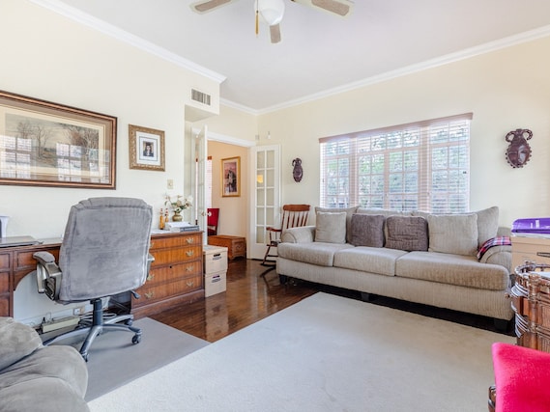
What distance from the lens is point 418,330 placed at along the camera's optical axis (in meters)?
2.29

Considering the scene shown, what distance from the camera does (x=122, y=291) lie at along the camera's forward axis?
212 cm

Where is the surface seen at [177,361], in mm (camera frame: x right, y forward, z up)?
(-655, 1908, -1051)

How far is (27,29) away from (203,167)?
205cm

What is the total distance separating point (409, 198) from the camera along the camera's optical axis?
147 inches

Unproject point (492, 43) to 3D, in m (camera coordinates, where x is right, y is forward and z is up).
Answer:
(2.47, 3.05, 1.84)

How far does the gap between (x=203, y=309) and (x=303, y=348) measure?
127cm

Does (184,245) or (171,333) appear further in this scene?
(184,245)

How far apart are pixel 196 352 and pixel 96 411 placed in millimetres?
663

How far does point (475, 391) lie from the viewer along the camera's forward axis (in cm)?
152

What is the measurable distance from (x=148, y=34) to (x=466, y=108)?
3.75 m

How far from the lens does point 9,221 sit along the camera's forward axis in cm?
238

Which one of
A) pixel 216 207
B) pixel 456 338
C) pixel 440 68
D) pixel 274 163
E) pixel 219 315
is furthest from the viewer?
pixel 216 207

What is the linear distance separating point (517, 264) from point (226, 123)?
4.39 m

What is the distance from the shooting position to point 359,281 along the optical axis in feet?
10.00

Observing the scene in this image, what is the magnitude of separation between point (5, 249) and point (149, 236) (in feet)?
2.91

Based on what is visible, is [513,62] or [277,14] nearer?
[277,14]

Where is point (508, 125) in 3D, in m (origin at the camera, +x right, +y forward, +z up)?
(2.65, 3.03, 0.91)

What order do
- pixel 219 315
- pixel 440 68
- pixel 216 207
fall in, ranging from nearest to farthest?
pixel 219 315
pixel 440 68
pixel 216 207

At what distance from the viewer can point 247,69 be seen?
3782mm

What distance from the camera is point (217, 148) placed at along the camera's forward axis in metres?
6.33

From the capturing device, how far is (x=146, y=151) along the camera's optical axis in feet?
10.6

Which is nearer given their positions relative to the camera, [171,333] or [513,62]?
[171,333]
